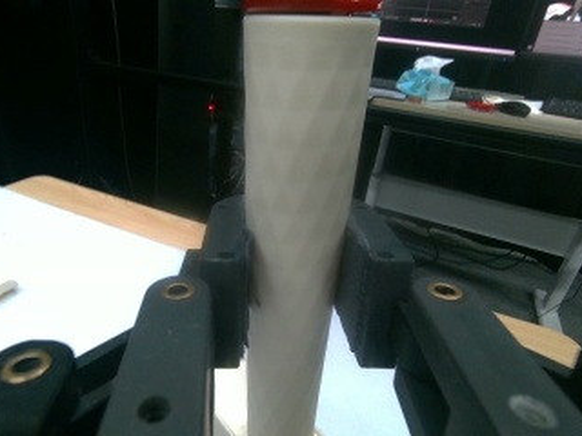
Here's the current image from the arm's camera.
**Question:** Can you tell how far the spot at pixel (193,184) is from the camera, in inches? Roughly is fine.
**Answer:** Around 64 inches

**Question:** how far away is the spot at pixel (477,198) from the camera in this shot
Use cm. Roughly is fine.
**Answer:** Around 154 centimetres

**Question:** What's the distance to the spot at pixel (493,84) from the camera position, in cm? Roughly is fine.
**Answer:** Around 167 centimetres

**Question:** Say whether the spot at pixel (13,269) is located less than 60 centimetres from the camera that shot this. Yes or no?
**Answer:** Yes

